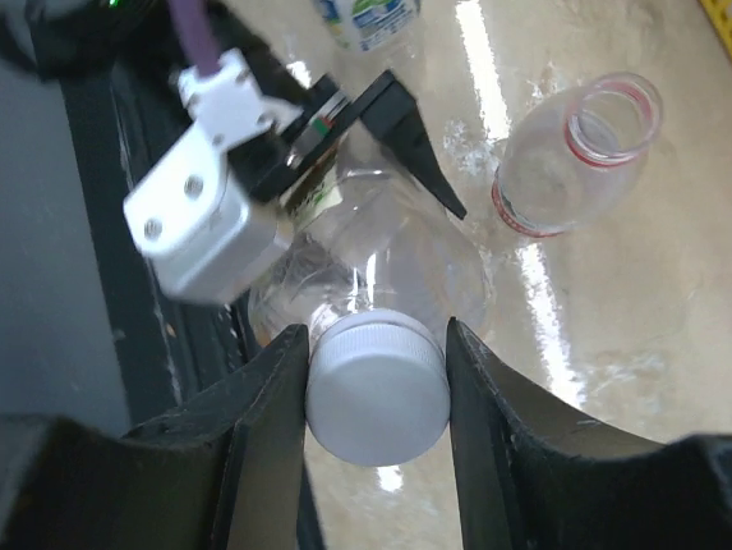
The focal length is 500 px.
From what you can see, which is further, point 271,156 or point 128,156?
point 128,156

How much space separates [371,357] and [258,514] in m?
0.048

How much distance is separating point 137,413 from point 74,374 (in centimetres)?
7.0

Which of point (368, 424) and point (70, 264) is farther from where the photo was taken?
point (70, 264)

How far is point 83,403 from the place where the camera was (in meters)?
0.453

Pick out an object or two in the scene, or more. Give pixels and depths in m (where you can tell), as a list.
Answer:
- large clear bottle (399, 244)
- slim red-labelled bottle (558, 168): 0.198 m
- white cap (376, 392): 0.128 m

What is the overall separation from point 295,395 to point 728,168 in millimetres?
389

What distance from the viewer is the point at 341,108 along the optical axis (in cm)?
19.6

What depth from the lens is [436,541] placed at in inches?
15.82

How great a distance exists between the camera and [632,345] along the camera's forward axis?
1.224 ft

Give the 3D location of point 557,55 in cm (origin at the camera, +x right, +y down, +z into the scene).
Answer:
(14.9, -17.1, 38.2)

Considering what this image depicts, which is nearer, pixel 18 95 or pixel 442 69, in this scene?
pixel 442 69

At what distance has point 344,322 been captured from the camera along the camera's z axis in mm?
136

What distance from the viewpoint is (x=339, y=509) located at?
1.369ft

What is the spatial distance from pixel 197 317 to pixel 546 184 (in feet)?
1.055

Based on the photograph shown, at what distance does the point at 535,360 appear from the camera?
1.269ft

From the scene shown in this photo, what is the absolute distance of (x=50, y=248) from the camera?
1.502 feet

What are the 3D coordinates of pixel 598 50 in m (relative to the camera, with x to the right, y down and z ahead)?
(0.179, -0.173, 0.376)
